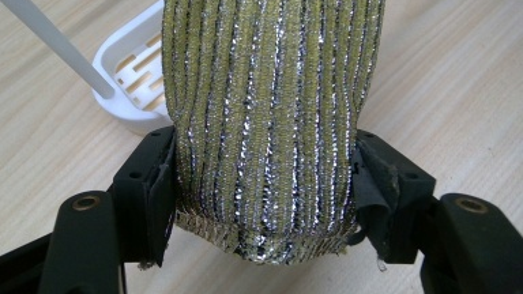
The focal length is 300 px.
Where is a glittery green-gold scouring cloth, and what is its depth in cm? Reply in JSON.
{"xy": [271, 31], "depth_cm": 7.1}
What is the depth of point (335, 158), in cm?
8.0
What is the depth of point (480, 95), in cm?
15.8
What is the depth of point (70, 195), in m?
0.167
